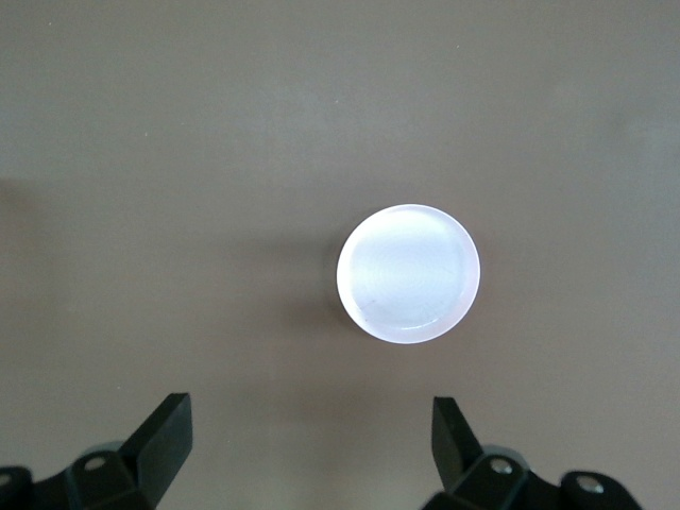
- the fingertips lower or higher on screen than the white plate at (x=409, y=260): lower
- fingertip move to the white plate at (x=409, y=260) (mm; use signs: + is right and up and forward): [+103, +10, +384]
